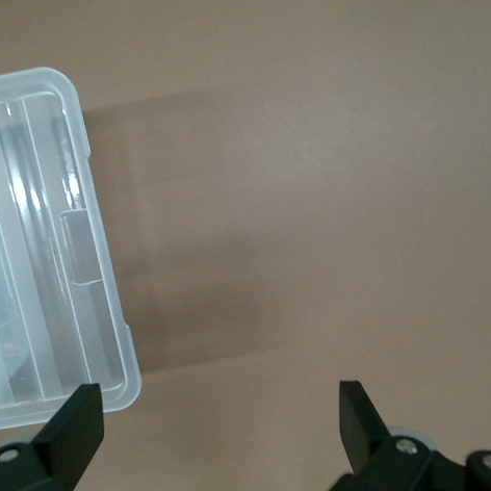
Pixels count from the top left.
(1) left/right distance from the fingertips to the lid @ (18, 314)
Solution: left by 28.0 cm
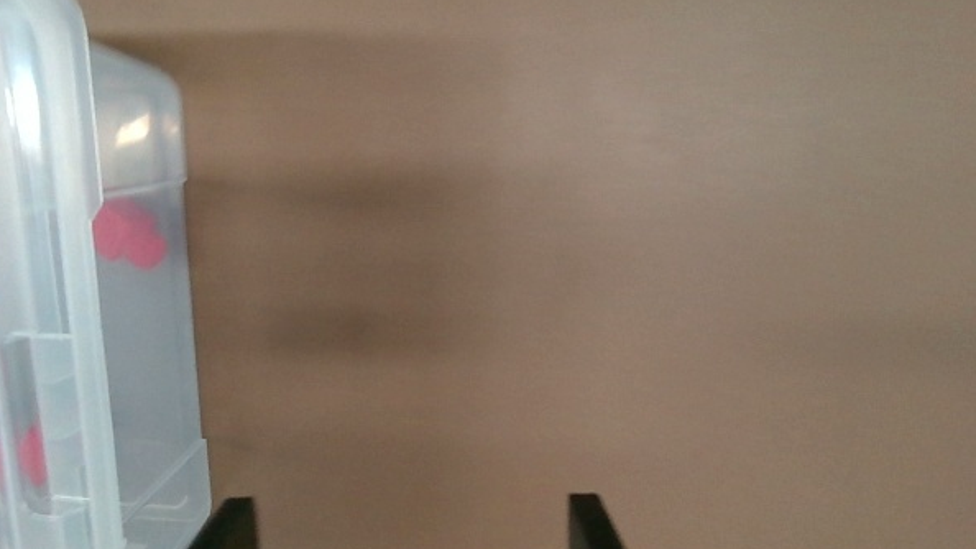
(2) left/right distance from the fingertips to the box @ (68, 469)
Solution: left by 16.7 cm
